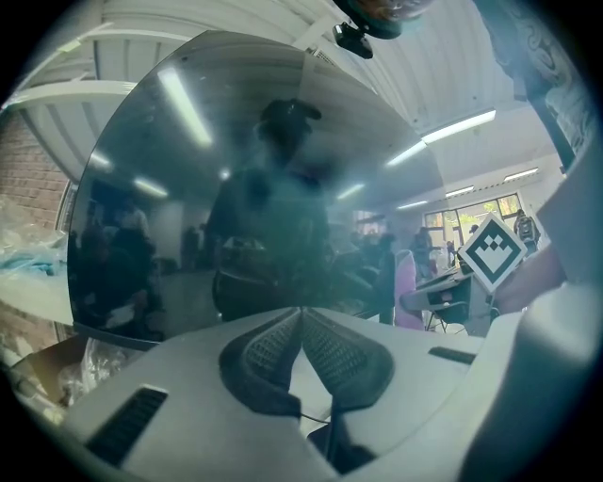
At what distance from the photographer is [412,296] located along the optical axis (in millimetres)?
174
